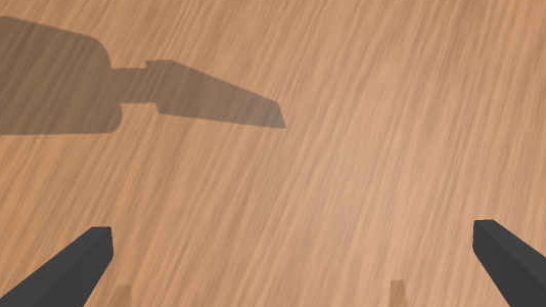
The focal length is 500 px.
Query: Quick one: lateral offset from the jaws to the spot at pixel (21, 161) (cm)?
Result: Best guess: 10.9 cm left.
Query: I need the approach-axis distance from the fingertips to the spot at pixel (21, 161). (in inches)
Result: 3.1 in or so.
